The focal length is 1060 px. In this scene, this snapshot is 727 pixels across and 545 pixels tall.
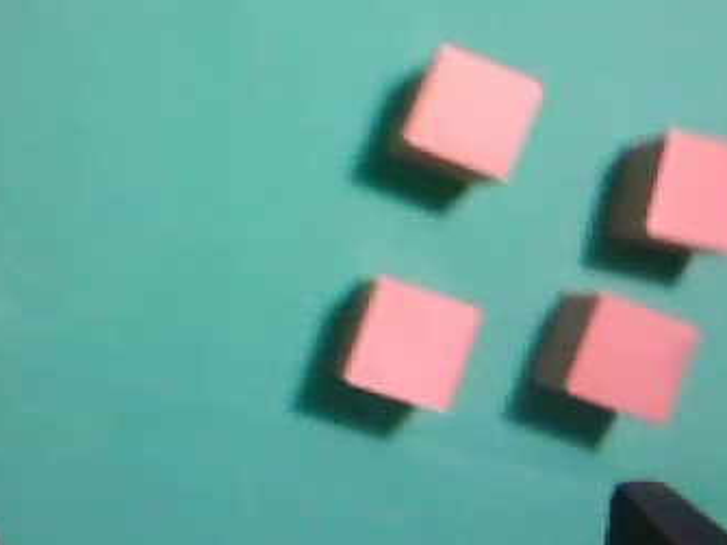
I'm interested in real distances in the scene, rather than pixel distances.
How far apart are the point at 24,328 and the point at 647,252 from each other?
0.609ft

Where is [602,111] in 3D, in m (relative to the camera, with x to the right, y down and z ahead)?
(0.073, -0.049, 0.329)

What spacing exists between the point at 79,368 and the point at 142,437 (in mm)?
27

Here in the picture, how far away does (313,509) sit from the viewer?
1.017 ft

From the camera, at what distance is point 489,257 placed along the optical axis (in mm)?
321

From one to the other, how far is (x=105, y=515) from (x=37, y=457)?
0.082ft

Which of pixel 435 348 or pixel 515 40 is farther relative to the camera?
pixel 515 40

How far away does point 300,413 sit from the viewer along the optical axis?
30.9 cm

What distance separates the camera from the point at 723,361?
1.095 feet

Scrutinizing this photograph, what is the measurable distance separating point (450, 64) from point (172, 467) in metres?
0.137

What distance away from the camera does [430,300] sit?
28.6 centimetres

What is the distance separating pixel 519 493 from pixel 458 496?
0.018 m

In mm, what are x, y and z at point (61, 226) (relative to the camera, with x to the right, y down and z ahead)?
(-86, -13, 299)

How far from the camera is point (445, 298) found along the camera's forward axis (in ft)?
0.940

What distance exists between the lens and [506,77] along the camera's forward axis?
29.3 cm

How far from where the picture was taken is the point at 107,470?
0.983 feet

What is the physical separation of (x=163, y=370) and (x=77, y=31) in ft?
0.331

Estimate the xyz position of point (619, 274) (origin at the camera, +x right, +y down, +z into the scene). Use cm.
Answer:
(7.7, 0.1, 32.8)

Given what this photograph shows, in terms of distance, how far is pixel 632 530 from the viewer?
0.110m
